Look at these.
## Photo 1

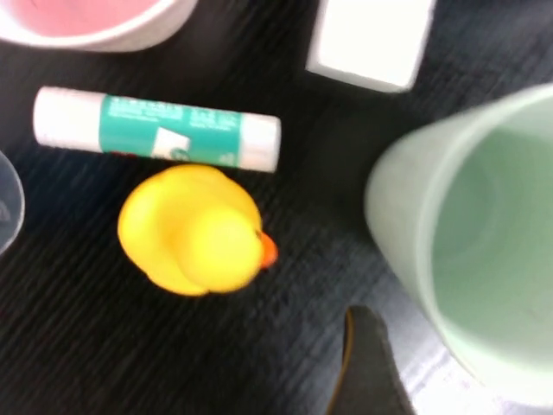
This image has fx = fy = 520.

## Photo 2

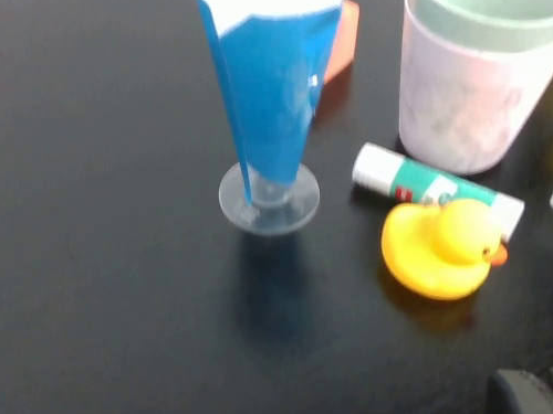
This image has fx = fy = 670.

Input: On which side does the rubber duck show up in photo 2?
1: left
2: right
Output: 2
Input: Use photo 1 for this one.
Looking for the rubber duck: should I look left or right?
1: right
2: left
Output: 2
